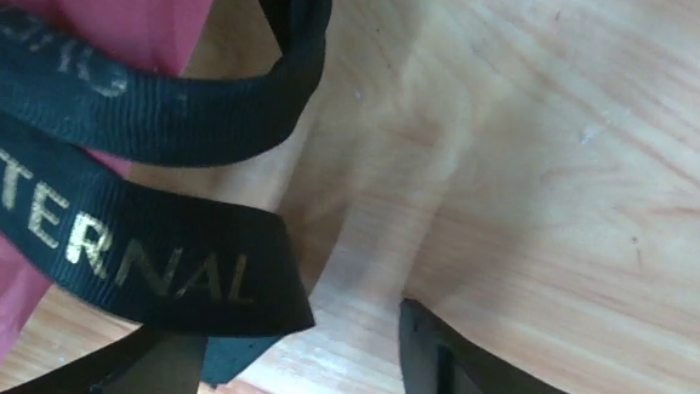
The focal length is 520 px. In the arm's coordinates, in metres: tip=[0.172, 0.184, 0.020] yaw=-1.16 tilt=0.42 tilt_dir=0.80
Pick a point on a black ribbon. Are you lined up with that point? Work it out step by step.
Black ribbon: pixel (3, 93)
Spot straight below the gripper: (306, 295)
Gap right in the image ≈ -0.034 m
Gap up in the image ≈ 0.070 m
Image right, in the arm's axes = (cos(yaw), sin(yaw)) = (cos(-1.16), sin(-1.16)) = (0.399, -0.917)
Image up, in the arm's axes = (-sin(yaw), cos(yaw)) = (0.917, 0.399)
Move = gap right · image right + gap up · image up = -0.034 · (0.399, -0.917) + 0.070 · (0.917, 0.399) = (0.051, 0.059) m
New position = tip + move = (0.172, 0.184) + (0.051, 0.059) = (0.223, 0.243) m
Length of the move = √(0.051² + 0.059²) = 0.078 m
Lined up (within 0.02 m)? 0.078 ≥ 0.02, so no
